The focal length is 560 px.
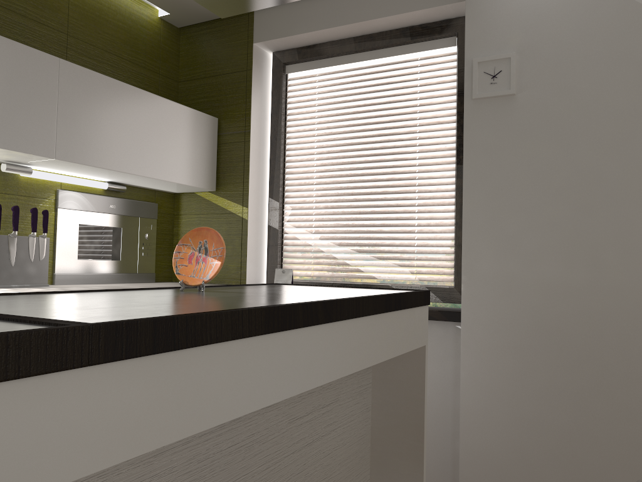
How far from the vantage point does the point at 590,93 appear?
226 centimetres

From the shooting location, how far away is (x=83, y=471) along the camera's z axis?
28.1 inches

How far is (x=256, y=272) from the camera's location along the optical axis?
3.25 meters

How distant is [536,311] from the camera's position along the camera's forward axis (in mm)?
2319

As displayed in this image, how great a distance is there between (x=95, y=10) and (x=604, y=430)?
3.10 m

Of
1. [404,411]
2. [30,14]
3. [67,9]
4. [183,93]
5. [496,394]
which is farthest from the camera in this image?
[183,93]

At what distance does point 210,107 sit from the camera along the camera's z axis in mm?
3336

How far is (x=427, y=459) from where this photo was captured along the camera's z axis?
8.60ft

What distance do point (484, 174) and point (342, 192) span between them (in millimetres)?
907

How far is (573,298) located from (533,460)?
693 mm

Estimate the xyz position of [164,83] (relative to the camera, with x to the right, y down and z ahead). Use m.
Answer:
(-0.95, -0.95, 3.36)

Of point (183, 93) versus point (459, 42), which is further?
point (183, 93)

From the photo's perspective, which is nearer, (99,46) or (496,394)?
(496,394)

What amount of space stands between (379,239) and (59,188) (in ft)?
5.38

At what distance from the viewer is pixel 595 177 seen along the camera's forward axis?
224 cm

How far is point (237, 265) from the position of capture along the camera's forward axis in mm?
3188

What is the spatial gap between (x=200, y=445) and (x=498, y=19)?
2153 mm

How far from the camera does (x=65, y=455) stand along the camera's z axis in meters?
0.69

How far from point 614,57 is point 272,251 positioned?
1963 millimetres

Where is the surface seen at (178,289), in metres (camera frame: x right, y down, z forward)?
(-0.45, 0.15, 1.75)

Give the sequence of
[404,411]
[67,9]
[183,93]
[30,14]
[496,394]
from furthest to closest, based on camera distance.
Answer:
[183,93], [67,9], [30,14], [496,394], [404,411]

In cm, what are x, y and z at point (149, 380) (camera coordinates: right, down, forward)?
(-25, 20, 81)

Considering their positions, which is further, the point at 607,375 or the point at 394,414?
the point at 607,375
